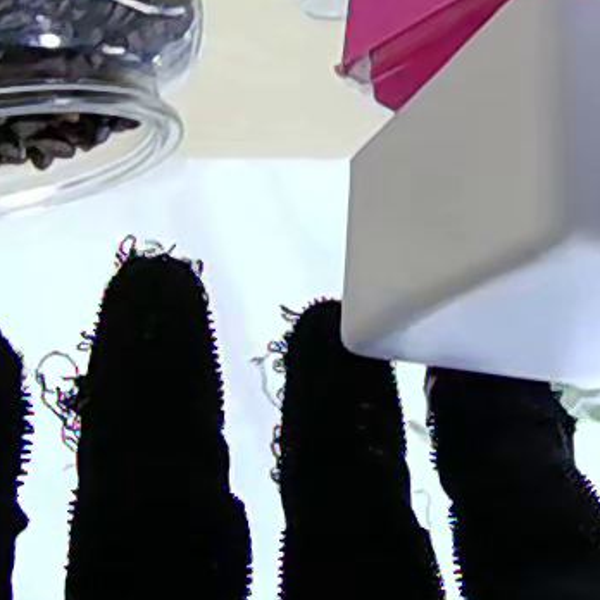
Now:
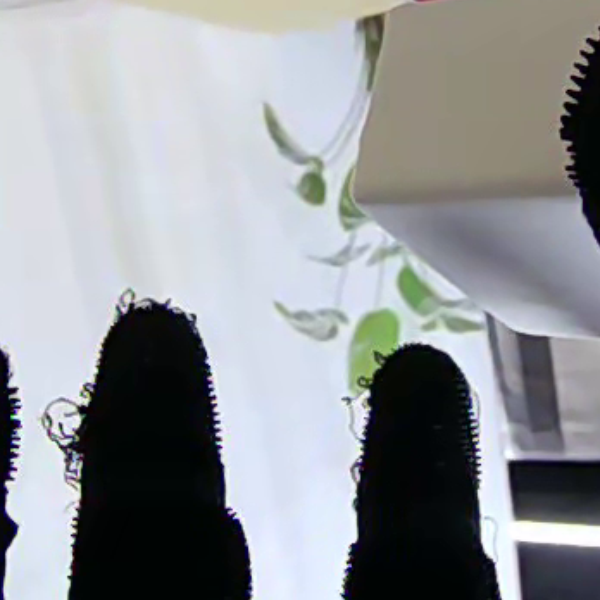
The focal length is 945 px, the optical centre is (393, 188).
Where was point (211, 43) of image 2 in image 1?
[303, 179]
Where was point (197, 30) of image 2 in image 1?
[287, 168]
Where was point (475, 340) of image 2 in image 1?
out of view
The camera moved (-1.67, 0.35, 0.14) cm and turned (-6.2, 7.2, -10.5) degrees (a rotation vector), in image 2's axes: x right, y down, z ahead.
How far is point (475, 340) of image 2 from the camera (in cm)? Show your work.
Same point in image 1: out of view, so can't triangulate
Depth ≈ 124.5 cm
